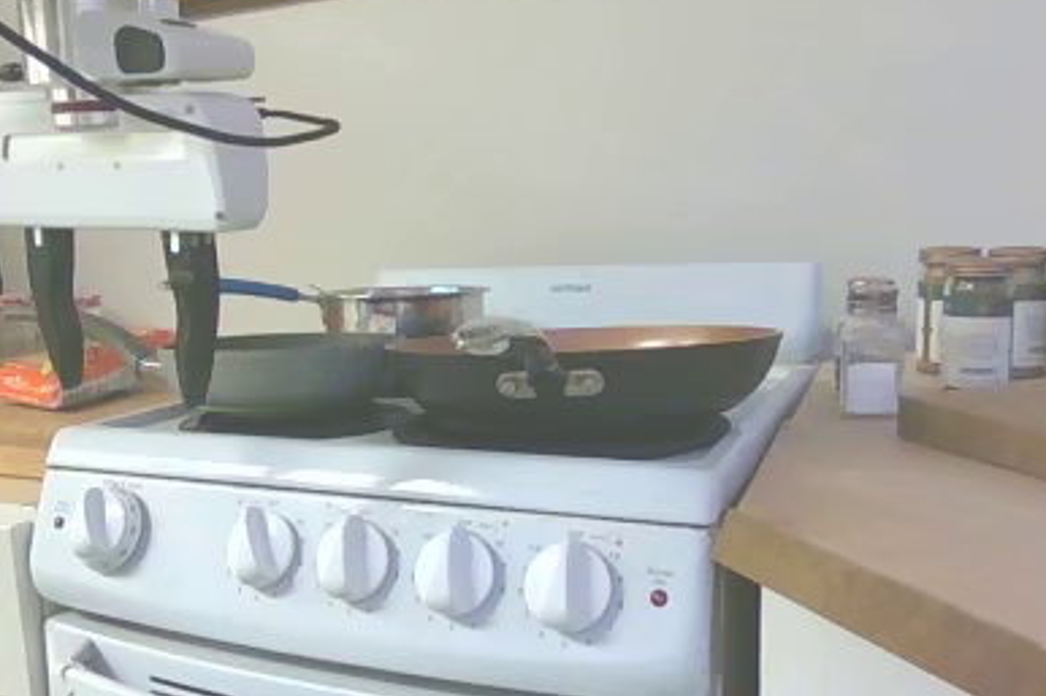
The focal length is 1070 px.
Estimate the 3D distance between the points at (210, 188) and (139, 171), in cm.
5.1
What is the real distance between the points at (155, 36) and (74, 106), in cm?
6.9
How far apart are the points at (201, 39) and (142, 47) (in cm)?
3.1
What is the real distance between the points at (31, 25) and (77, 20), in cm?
3.0
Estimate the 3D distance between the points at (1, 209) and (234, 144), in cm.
17.7
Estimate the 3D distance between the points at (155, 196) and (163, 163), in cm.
1.8
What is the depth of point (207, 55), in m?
0.547
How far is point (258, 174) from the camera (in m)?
0.569
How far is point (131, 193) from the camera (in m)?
0.584
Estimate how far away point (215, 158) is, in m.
0.545
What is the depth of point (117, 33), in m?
0.549
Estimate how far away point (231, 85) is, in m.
0.580
